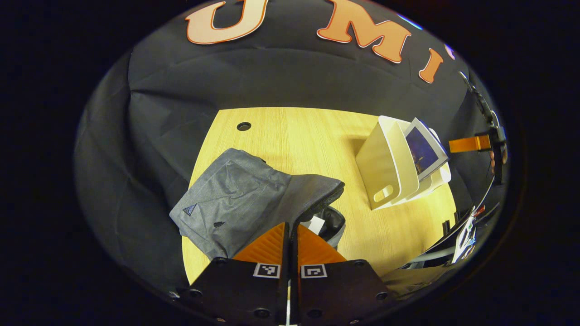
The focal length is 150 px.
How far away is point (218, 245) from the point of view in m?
0.257

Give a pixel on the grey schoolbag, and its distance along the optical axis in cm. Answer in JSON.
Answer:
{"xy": [235, 199], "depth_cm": 32.9}

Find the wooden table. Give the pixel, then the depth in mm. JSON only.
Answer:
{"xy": [294, 136], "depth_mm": 519}

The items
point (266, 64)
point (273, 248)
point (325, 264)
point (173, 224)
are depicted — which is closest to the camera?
point (325, 264)

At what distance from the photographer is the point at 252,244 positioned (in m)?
0.096

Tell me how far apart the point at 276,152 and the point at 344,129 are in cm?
32.6

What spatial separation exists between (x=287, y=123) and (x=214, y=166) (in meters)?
0.340

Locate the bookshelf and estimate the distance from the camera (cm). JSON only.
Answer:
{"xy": [385, 167], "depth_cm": 32.1}

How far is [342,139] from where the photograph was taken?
53.4 cm

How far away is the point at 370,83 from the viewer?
478mm

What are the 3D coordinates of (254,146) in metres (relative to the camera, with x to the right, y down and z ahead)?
(-0.115, -0.078, 0.477)

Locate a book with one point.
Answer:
(316, 224)

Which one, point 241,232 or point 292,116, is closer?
point 241,232

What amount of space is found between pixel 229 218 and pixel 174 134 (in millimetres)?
629

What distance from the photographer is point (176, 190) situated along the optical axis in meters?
0.648

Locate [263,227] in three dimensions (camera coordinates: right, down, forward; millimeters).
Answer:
(-58, 156, 300)

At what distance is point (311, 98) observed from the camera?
1.875 feet

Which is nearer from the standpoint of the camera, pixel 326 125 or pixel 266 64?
pixel 266 64

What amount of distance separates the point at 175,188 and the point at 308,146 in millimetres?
783

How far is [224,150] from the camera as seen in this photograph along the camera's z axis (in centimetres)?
45.9

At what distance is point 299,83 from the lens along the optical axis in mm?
497
